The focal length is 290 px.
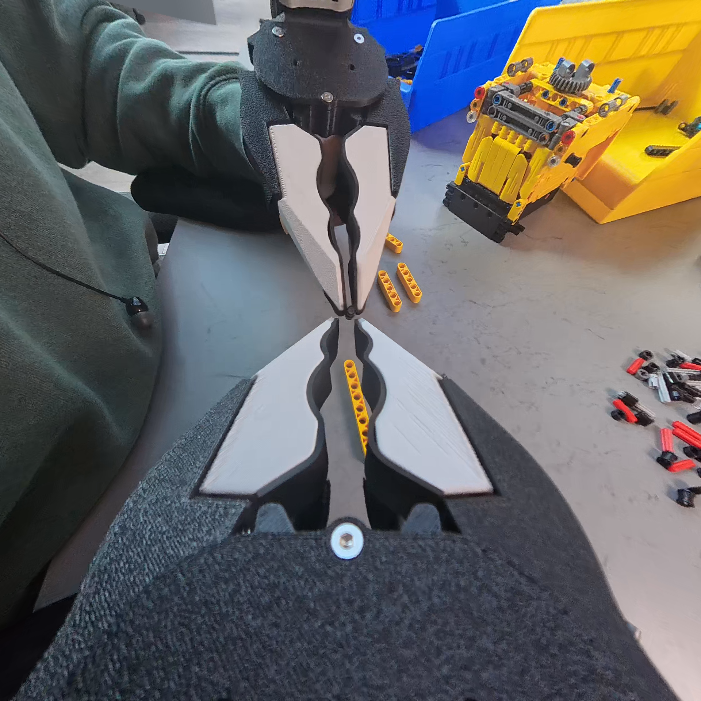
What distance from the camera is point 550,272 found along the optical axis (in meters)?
0.266

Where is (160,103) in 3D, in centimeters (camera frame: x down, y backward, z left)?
(-20.9, -25.0, 16.1)

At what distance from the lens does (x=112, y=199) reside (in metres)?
0.241

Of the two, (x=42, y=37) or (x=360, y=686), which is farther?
(x=42, y=37)

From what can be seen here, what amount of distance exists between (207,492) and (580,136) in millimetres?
298

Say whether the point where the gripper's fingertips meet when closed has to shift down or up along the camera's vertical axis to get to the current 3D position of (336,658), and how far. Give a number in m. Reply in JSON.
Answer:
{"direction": "down", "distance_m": 0.056}

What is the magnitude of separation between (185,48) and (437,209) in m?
3.236

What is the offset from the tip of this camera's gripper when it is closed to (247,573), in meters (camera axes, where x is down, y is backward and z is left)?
(0.050, 0.105, 0.017)

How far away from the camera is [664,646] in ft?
0.468

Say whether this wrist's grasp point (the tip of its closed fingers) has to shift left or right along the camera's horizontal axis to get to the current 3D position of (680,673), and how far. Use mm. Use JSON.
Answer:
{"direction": "right", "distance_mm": 155}

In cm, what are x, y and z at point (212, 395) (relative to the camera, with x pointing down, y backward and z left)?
(3.1, -19.8, 9.3)

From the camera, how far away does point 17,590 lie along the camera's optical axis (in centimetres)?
13.9

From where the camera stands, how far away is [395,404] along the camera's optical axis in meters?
0.086

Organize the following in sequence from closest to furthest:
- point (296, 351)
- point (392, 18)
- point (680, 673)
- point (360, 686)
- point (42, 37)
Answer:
point (360, 686), point (296, 351), point (680, 673), point (42, 37), point (392, 18)

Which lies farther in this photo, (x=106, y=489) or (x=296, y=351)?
(x=106, y=489)

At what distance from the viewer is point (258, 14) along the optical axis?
2.638 metres

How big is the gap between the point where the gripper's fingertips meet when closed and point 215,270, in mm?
164

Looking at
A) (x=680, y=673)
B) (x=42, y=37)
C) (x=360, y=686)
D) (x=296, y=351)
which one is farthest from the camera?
(x=42, y=37)

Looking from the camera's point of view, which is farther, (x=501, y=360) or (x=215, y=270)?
(x=215, y=270)

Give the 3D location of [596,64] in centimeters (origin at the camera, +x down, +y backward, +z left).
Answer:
(-34.4, -35.4, -29.6)

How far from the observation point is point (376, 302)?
24.3cm

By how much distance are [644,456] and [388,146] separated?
24.6 cm

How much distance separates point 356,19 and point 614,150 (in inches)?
15.42

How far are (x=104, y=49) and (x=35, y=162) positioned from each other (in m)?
0.171

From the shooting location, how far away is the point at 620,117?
8.91 inches

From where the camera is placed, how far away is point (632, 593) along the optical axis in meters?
0.153

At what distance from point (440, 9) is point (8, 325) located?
719 millimetres
